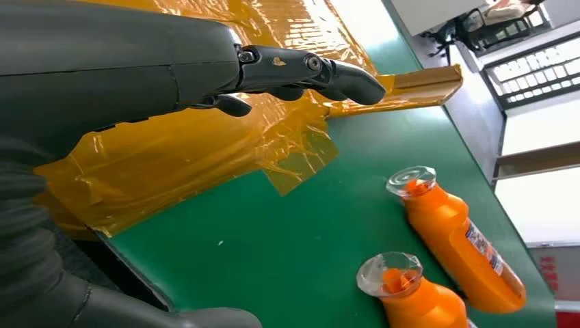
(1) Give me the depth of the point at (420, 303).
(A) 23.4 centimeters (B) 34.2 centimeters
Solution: A
